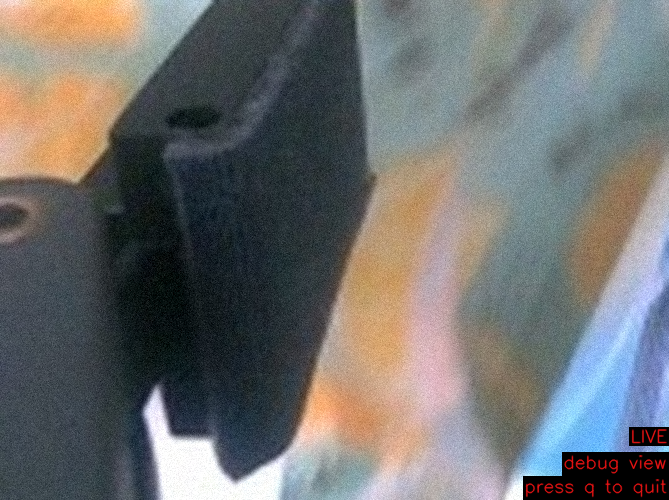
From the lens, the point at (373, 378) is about 19 cm away.
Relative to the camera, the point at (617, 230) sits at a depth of 19 cm.
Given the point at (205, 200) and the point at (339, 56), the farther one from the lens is the point at (339, 56).
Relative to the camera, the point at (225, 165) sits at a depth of 8 cm.
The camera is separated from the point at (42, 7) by 24 cm.
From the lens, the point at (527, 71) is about 21 cm away.
